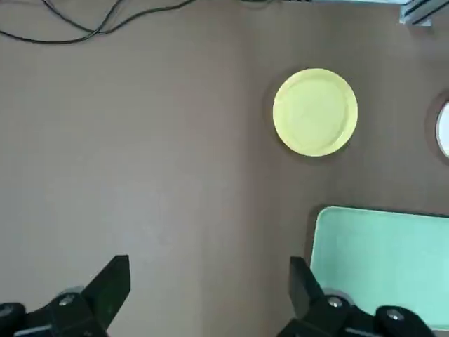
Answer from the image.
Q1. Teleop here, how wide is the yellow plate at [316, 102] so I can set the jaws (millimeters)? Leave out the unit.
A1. 185

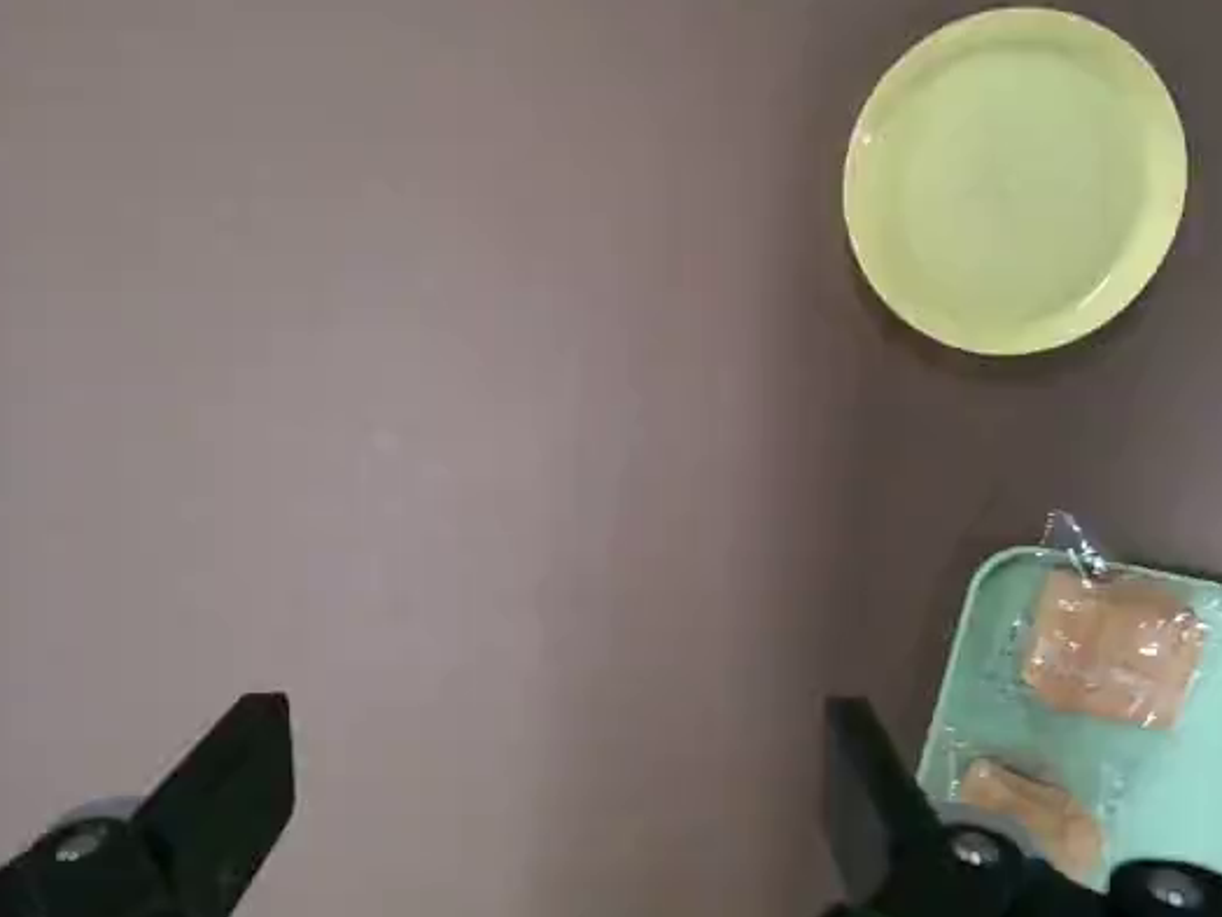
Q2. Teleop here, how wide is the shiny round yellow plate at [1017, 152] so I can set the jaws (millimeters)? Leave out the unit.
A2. 187

